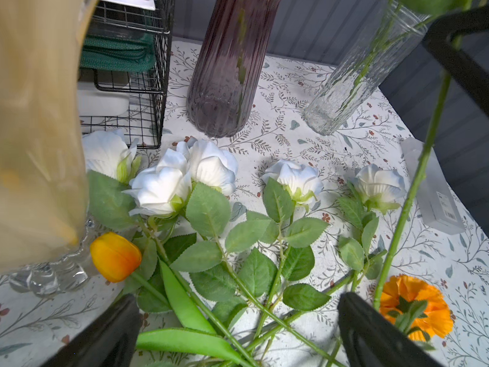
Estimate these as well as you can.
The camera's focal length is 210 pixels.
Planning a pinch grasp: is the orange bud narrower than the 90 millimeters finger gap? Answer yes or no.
Yes
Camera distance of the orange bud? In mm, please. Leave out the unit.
187
